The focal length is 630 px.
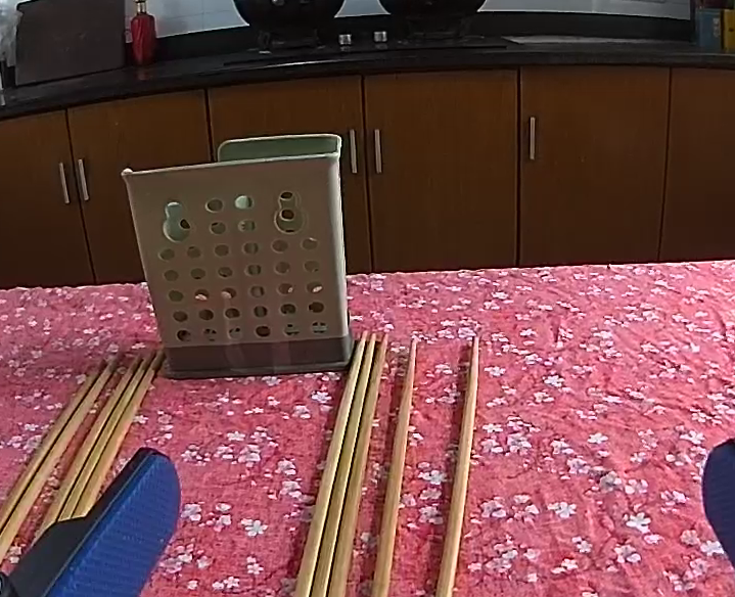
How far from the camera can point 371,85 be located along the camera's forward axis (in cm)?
145.5

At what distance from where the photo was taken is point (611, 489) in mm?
290

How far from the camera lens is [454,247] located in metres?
1.63

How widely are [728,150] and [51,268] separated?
1923mm

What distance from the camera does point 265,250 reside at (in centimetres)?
38.5

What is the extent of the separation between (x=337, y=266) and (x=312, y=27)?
4.636 feet

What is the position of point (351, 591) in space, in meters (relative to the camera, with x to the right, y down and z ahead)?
(-0.010, 0.126, 0.252)

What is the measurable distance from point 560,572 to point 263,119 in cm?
139.3

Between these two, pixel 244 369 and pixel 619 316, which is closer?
pixel 244 369

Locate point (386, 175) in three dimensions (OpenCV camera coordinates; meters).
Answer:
(0.046, -0.305, 1.548)

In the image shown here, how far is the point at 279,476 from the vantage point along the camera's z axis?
325 millimetres

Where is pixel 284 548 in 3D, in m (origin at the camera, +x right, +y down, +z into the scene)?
(-0.041, 0.116, 0.278)

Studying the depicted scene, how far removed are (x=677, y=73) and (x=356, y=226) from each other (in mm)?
941

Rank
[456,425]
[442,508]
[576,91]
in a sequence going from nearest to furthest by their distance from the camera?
[442,508] → [456,425] → [576,91]

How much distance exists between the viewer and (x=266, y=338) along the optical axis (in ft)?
1.35

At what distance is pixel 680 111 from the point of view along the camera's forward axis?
1.48 metres

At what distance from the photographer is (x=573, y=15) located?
1.90m

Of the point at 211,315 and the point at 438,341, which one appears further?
the point at 438,341

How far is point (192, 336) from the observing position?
412mm

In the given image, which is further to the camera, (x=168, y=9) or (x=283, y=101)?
(x=168, y=9)

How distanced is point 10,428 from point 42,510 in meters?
0.09

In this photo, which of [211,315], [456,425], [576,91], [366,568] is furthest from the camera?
[576,91]

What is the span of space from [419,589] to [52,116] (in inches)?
62.19
